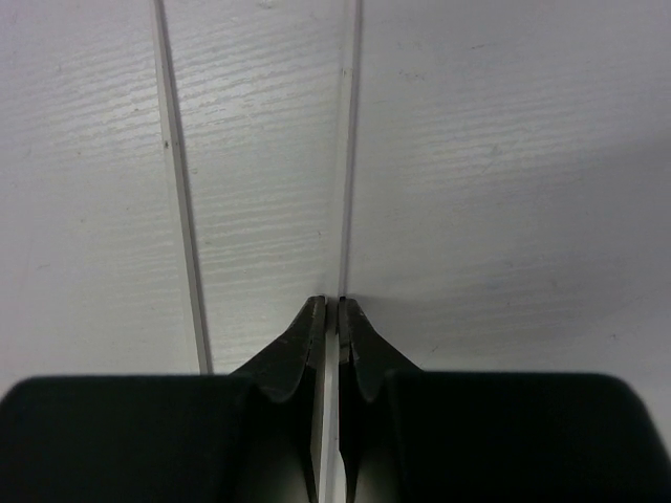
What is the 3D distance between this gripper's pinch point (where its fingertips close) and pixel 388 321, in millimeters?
21

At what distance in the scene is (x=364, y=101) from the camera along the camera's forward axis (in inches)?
5.29

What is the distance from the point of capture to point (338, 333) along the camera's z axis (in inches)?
5.75

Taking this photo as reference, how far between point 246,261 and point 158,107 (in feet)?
0.20

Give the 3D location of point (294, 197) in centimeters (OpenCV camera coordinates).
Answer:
(-1.3, -1.8, 14.3)

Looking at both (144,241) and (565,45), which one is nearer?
(565,45)

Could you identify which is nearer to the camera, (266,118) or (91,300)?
(266,118)

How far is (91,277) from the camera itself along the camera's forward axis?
15.7cm

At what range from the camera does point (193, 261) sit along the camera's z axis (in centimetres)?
15.2

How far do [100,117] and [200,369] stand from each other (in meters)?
0.10

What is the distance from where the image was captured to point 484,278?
144 mm

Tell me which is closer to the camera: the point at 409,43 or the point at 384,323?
the point at 409,43

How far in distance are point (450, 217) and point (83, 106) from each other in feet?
0.44

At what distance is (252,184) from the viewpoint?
0.14 metres

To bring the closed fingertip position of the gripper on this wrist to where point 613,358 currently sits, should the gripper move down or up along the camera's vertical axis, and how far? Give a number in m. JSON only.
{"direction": "down", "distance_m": 0.018}

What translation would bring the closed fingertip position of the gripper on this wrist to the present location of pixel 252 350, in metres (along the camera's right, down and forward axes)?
(-0.031, 0.018, 0.009)

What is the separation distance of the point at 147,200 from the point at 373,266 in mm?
85

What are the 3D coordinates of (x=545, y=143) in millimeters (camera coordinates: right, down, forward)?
(69, -34, 132)

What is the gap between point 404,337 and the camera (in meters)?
0.15

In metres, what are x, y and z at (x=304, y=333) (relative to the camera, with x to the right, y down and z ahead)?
(-0.007, 0.022, 0.106)

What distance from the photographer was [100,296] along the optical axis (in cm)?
15.8

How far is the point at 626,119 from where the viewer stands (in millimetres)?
129

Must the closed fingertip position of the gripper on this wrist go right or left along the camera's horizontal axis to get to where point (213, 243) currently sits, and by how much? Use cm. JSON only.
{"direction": "left", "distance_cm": 4.3}

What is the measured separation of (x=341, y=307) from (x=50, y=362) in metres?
0.12
